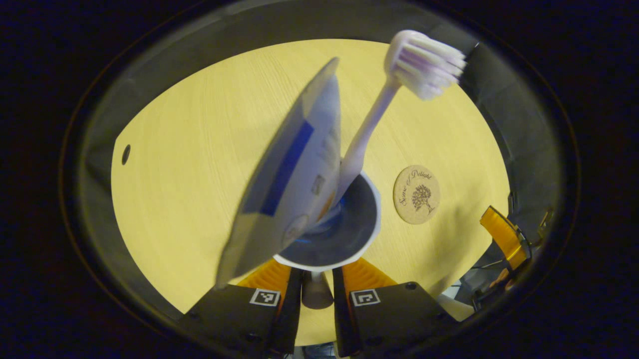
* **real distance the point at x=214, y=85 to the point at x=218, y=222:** 0.268 meters
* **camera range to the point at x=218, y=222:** 0.165 meters
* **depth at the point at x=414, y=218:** 0.188 meters
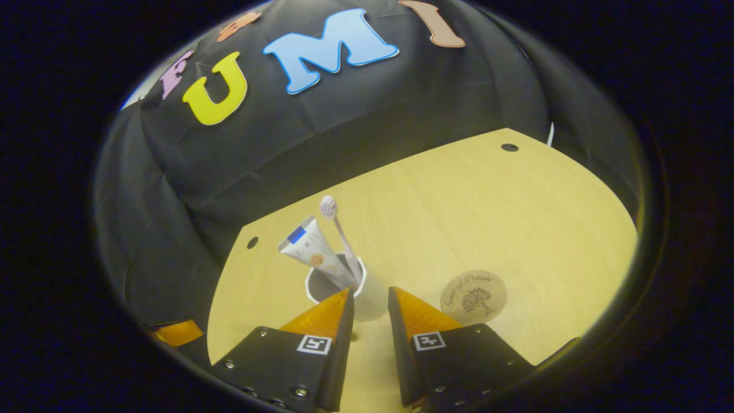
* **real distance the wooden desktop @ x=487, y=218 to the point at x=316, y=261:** 0.295 meters
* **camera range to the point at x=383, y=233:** 0.366 meters
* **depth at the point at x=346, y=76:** 0.372 meters
